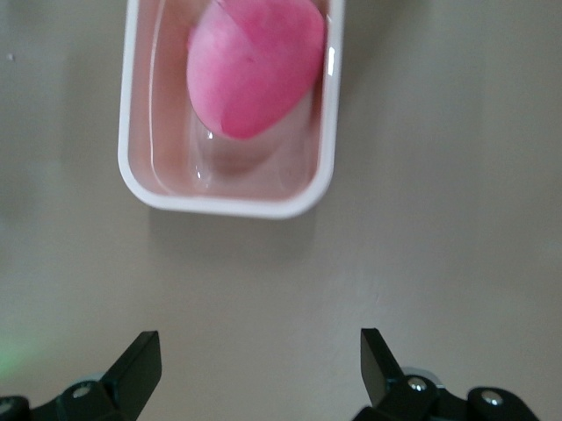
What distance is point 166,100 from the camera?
44.3 cm

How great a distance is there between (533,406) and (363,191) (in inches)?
14.32

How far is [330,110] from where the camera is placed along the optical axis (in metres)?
0.347

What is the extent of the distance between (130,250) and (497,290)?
1.739 ft

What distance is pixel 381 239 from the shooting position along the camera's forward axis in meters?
0.474

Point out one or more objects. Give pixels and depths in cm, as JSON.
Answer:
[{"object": "box", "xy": [133, 167], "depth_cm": 37.6}, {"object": "toy", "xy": [254, 70], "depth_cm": 36.6}]

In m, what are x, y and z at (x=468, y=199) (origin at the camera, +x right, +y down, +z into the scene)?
(0.252, -0.017, 0.459)

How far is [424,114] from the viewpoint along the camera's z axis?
0.465 metres

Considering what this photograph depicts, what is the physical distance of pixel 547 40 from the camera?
0.447 m

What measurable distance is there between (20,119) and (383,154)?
1.877ft

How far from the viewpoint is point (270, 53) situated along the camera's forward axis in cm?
36.3

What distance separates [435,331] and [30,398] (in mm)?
634

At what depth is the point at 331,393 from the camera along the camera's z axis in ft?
1.585

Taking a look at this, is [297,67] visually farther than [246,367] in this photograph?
No

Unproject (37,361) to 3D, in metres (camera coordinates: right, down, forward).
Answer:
(-0.394, 0.241, 0.540)

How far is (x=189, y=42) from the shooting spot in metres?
0.483

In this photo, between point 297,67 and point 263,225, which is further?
point 263,225

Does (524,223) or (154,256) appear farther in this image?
(154,256)
